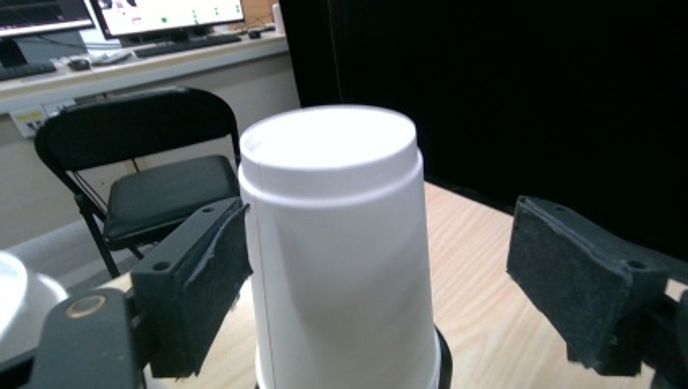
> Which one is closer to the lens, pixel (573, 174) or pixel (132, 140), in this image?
pixel (132, 140)
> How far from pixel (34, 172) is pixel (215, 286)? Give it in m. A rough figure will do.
1.47 m
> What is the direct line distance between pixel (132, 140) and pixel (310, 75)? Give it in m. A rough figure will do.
0.75 m
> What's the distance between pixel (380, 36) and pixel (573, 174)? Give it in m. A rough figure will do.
0.77 m
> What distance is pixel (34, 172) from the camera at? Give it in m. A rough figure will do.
1.16 m
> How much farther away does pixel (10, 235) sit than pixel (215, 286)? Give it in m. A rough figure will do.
1.10 m
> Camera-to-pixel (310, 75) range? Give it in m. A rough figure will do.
1.40 m
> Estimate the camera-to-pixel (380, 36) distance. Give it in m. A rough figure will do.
1.25 m
